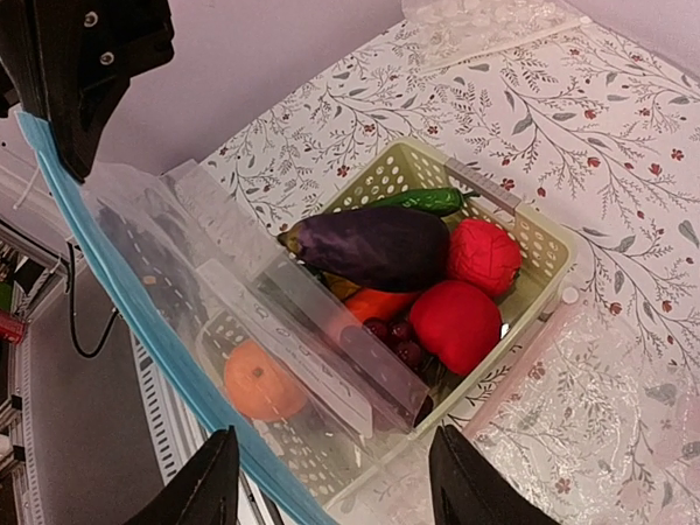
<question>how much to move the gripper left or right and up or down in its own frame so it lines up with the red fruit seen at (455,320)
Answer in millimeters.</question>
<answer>right by 93mm and down by 83mm</answer>
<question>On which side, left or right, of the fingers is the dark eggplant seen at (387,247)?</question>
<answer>right</answer>
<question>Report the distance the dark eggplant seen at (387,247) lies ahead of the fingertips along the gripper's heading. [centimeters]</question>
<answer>roughly 21.4cm</answer>
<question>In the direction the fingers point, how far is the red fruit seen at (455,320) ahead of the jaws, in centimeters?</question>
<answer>roughly 16.6cm</answer>
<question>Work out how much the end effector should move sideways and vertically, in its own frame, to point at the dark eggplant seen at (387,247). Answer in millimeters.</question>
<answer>right by 46mm and down by 47mm</answer>
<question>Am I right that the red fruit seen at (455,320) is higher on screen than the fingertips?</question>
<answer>yes</answer>
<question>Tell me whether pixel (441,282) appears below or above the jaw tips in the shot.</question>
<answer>above</answer>
